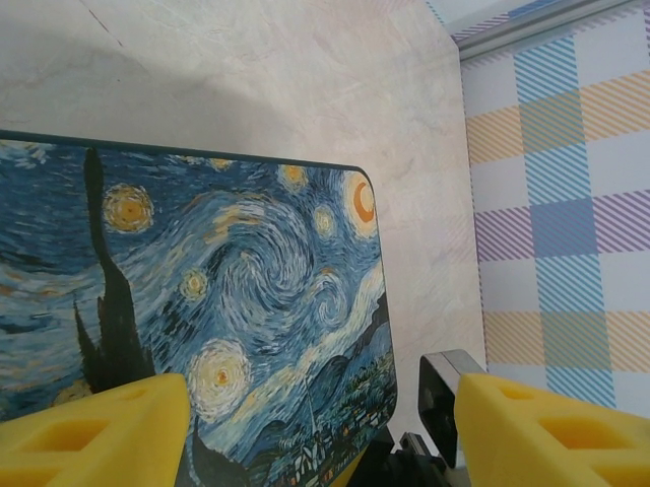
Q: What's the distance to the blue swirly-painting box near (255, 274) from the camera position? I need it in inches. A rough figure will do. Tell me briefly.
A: Roughly 5 in.
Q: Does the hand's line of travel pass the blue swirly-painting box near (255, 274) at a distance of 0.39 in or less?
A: no
